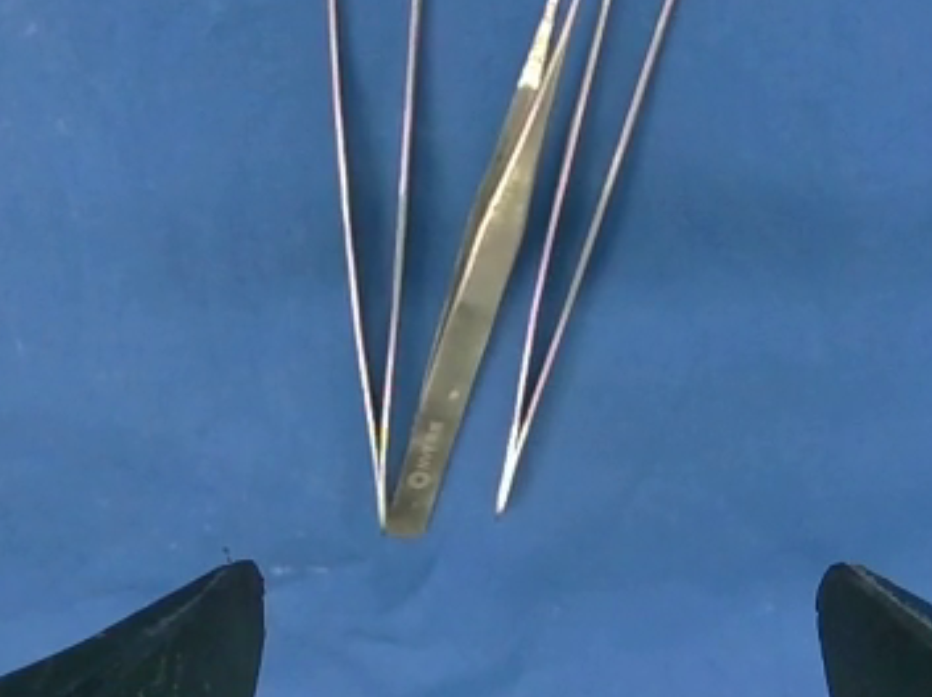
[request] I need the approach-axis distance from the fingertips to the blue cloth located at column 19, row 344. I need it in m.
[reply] 0.084
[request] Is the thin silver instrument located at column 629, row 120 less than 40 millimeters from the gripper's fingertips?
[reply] No
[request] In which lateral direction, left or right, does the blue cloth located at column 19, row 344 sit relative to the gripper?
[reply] left
